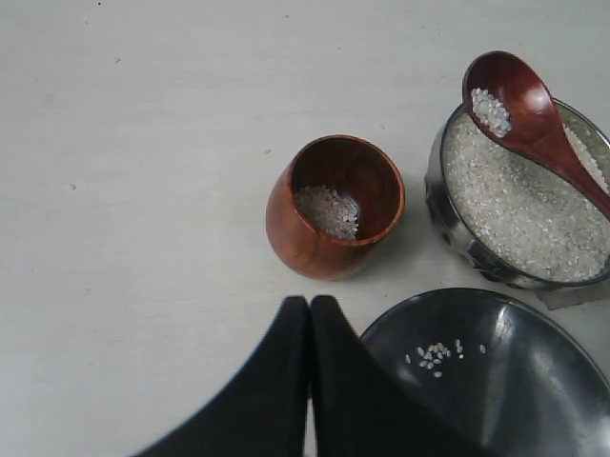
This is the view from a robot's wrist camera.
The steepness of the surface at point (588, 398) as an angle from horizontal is 29°.
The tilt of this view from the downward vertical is 25°.
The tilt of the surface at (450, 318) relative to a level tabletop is 24°.
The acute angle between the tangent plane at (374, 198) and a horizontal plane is 88°.
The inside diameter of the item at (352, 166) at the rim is 63 mm.
